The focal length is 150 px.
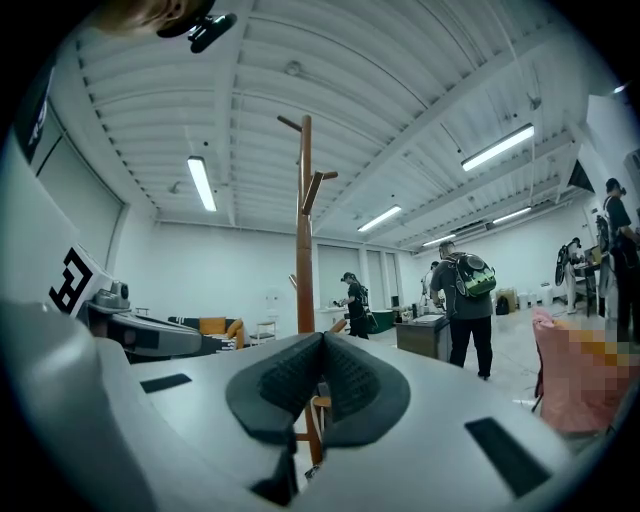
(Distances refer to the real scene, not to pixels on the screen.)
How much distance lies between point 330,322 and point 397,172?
4.111 metres

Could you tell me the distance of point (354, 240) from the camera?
18.529 feet

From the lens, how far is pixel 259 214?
398.7 cm

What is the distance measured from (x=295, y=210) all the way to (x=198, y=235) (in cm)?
292.7

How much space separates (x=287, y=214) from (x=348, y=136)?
2.670 metres

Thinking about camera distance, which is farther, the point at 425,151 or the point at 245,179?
the point at 245,179

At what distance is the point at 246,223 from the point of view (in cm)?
414.0

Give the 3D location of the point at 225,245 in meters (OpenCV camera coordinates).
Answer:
(-2.761, -0.325, 3.937)

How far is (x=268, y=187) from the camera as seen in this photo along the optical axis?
298.1 cm

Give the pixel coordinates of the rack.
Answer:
(305, 230)

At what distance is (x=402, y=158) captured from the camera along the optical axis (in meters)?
2.247

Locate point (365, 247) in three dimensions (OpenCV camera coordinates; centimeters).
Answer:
(180.2, -37.8, 604.6)

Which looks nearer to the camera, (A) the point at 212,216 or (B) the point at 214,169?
(B) the point at 214,169

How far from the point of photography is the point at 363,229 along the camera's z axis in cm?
423.8

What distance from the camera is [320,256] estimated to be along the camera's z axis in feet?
17.536

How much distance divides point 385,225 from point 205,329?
6147 millimetres

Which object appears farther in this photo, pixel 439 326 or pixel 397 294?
pixel 397 294

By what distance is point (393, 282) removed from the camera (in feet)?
19.459
